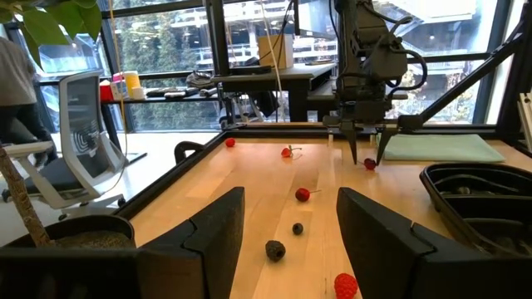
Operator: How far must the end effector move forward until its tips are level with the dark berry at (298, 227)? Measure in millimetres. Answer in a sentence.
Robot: Counting only the direction the gripper points, the dark berry at (298, 227) is ahead of the jaw tips by 237 millimetres.
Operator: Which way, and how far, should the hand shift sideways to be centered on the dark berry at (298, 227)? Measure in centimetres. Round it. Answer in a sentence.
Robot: The horizontal offset in the image from the tool tip to the dark berry at (298, 227) is 3 centimetres right.
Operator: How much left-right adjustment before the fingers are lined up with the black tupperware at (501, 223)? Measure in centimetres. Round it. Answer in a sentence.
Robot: Seen from the wrist camera, the black tupperware at (501, 223) is offset from the fingertips by 30 centimetres right.
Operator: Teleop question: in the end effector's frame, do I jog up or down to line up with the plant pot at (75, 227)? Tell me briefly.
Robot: Go down.
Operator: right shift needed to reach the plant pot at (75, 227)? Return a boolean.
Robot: False
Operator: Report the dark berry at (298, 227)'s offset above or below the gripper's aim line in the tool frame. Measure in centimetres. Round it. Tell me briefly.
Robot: Move 18 centimetres down.
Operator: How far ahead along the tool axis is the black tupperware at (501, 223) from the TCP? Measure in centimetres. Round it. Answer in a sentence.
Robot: Along the tool axis, the black tupperware at (501, 223) sits beyond the tool tip by 21 centimetres.
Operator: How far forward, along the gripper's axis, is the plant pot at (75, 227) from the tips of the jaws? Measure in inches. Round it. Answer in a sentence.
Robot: The forward offset of the plant pot at (75, 227) from the gripper's fingertips along the gripper's axis is 5 inches.
